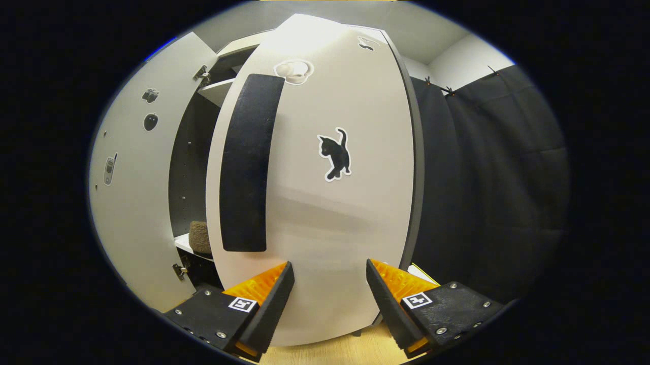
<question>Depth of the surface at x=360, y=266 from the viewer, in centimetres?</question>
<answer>It's 15.7 centimetres away.</answer>
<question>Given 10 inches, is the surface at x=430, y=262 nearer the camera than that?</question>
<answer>no</answer>
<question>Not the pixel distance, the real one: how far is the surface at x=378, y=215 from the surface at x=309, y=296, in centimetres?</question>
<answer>Around 13.4 centimetres.</answer>
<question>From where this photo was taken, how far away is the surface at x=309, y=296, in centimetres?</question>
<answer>Approximately 14.6 centimetres.</answer>
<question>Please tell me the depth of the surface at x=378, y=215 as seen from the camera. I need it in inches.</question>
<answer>6.3 inches, roughly.</answer>
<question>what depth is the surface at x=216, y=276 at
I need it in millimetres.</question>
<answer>Maybe 357 millimetres.</answer>
